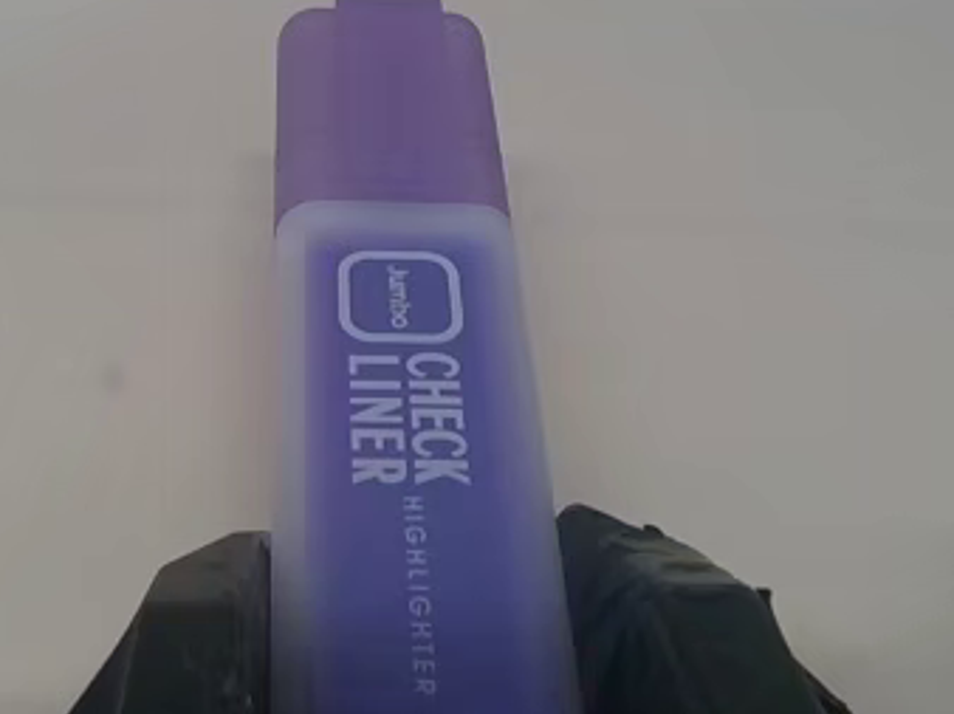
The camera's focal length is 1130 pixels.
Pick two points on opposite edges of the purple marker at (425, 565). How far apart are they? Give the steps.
Real size ≈ 2.2 cm
Opposite edges: (275, 565), (557, 565)
Apparent size = 557 - 275 = 282 px
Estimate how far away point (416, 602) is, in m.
0.085
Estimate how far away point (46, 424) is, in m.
0.136
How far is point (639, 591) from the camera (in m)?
0.077
